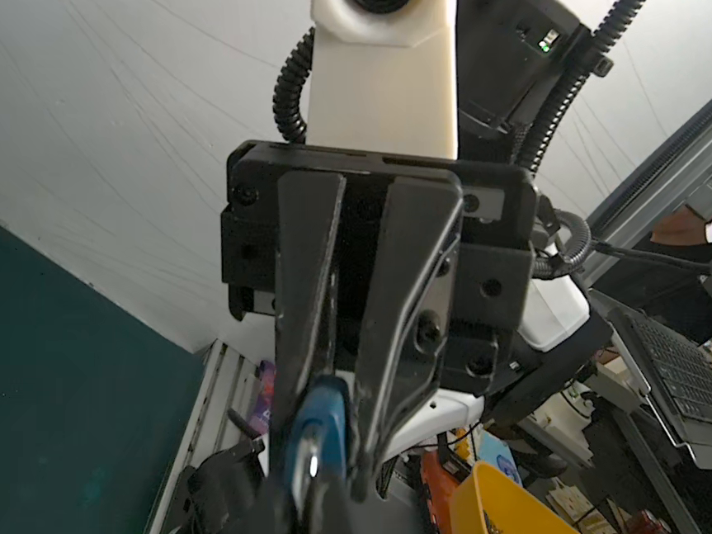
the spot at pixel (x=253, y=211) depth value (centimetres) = 18
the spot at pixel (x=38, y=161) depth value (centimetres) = 68
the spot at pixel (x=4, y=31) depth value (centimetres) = 60
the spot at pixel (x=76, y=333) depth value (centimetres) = 63
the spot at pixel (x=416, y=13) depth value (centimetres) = 14
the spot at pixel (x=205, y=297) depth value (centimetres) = 77
